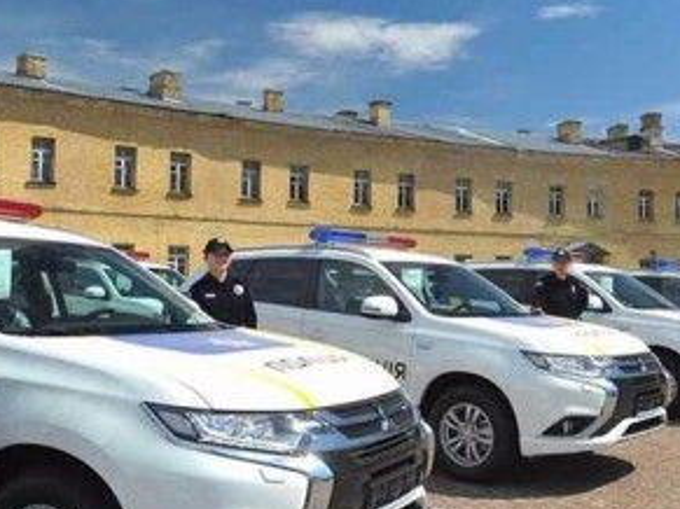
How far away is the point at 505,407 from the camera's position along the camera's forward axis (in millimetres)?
7746

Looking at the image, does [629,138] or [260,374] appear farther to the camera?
[629,138]

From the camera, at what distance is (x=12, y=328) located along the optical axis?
4419 millimetres

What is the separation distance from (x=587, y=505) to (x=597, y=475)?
1.19 m

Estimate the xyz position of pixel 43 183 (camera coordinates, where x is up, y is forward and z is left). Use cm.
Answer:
(258, 3644, 1082)

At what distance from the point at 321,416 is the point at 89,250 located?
1.94 meters

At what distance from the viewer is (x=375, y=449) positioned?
14.1 feet

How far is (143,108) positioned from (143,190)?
3144mm

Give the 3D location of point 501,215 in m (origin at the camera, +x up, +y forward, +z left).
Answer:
(1.77, 48.04, -7.59)

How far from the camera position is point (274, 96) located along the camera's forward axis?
4624cm

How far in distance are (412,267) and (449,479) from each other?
199 centimetres

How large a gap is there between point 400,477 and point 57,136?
113 ft

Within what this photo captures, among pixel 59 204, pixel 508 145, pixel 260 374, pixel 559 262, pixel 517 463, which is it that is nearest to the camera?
pixel 260 374

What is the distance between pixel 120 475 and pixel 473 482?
4601 millimetres

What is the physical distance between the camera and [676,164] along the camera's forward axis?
171ft

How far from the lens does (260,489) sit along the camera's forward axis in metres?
3.79

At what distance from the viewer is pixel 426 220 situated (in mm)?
45893

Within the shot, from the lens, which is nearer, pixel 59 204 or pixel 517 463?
pixel 517 463

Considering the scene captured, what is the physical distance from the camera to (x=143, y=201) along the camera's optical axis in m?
38.7

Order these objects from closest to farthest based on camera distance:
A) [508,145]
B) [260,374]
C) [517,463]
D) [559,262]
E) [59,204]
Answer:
1. [260,374]
2. [517,463]
3. [559,262]
4. [59,204]
5. [508,145]

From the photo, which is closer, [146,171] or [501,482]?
[501,482]

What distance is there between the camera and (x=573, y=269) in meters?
12.7

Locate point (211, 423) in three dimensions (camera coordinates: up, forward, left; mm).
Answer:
(-661, 3855, 502)
